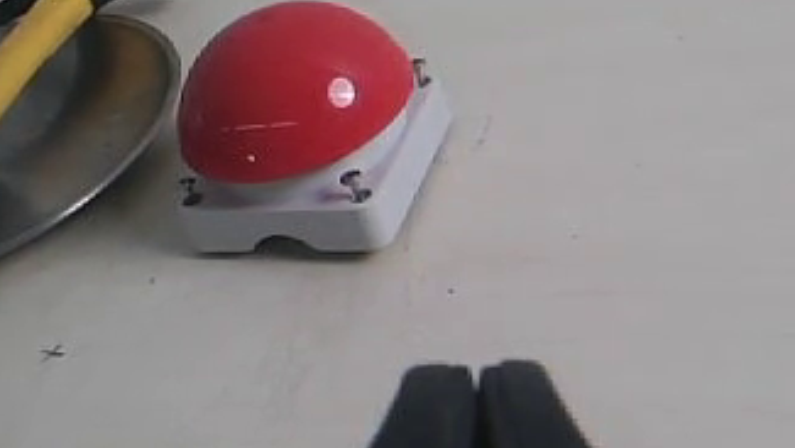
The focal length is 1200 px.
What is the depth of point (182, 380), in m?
0.416
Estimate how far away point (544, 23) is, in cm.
54.6
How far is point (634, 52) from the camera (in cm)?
51.1
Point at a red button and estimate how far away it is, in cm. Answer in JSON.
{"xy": [302, 79], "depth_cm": 43.6}
